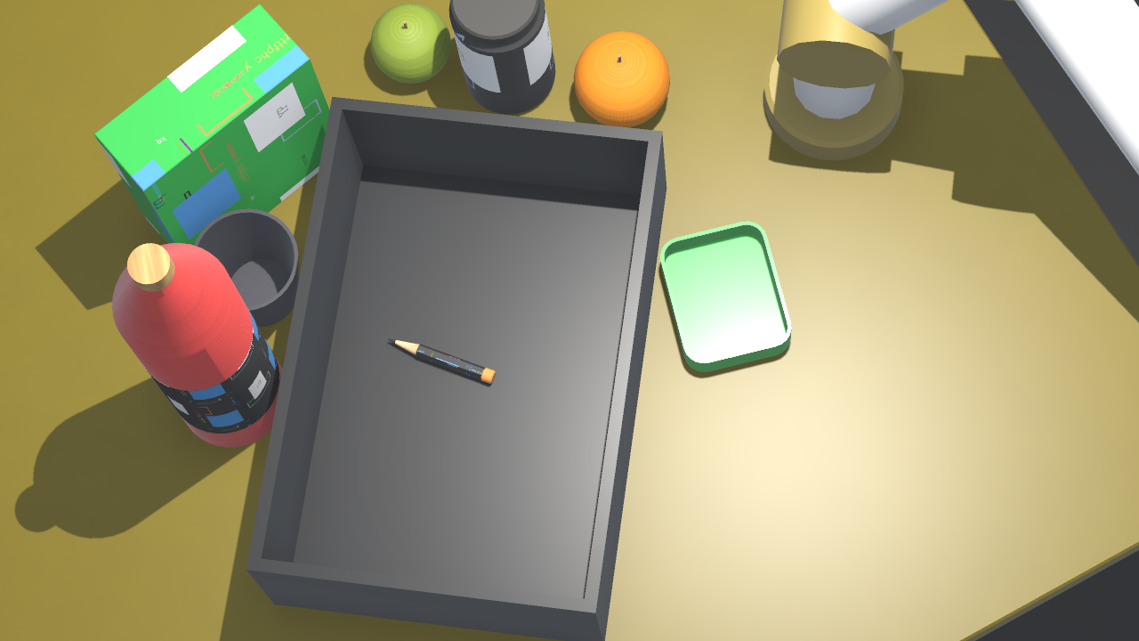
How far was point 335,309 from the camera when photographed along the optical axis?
207.2 cm

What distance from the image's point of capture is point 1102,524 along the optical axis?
1.986 metres

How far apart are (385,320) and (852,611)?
1.441 feet

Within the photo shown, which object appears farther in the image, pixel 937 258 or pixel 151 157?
pixel 937 258

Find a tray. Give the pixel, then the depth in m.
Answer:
[725, 296], 2.062 m

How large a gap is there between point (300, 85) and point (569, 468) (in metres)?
0.365

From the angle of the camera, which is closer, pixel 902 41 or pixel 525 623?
pixel 525 623

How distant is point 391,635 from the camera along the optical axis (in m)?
1.995

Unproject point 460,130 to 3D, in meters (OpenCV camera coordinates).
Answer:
(-0.085, -0.149, 2.015)

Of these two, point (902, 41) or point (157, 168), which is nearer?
point (157, 168)

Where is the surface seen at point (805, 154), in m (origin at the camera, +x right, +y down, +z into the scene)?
(0.192, -0.135, 2.093)

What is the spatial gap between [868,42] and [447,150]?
0.363 meters

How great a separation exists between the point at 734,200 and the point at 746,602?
0.331m

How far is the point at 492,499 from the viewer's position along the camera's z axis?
202.1cm

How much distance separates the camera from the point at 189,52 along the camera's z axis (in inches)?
85.21

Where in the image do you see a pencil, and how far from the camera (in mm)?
(448, 361), 2049 mm

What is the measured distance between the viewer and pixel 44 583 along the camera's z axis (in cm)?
202.6

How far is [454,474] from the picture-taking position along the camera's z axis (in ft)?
6.658

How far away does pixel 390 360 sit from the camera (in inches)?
81.23
